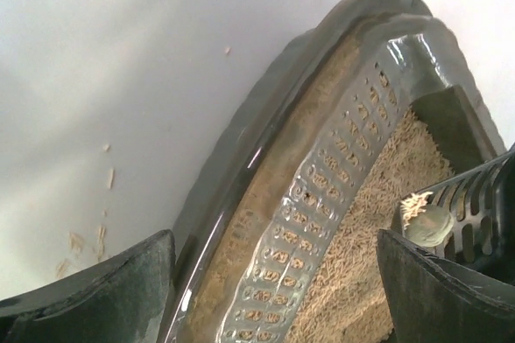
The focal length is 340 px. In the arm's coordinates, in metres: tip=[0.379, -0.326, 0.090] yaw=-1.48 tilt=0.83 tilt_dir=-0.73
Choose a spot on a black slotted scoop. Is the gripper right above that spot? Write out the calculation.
Black slotted scoop: at (489, 199)
Going straight down, the gripper lands at: (199, 194)
Error right in the image ≈ 0.158 m
Error up in the image ≈ -0.012 m
Image right, in the arm's axes = (cos(yaw), sin(yaw)) = (cos(-1.48), sin(-1.48)) = (0.091, -0.996)
Image up, in the arm's axes = (-sin(yaw), cos(yaw)) = (0.996, 0.091)
Move = error right × image right + error up × image up = 0.158 × (0.091, -0.996) + (-0.012) × (0.996, 0.091) = (0.002, -0.158) m
Goal = tip + move = (0.379, -0.326) + (0.002, -0.158) = (0.381, -0.484) m
Distance to move = √(0.002² + (-0.158)²) = 0.158 m
Lined up (within 0.02 m)? 0.158 ≥ 0.02, so no
